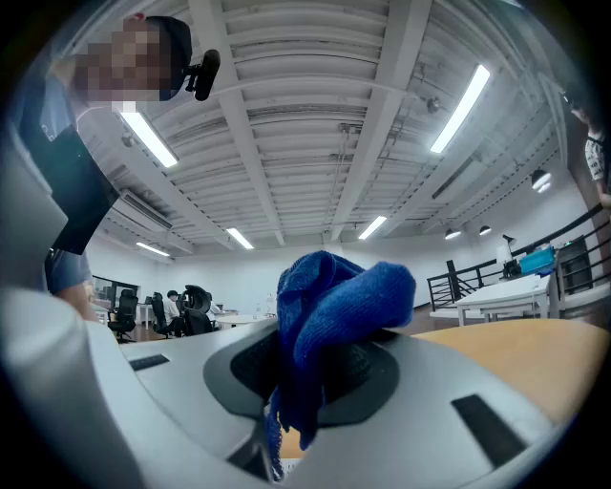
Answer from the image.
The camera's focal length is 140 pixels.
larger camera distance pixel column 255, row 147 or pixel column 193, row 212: pixel column 193, row 212
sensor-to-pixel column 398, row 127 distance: 143 cm
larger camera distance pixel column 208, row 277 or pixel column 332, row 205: pixel column 208, row 277
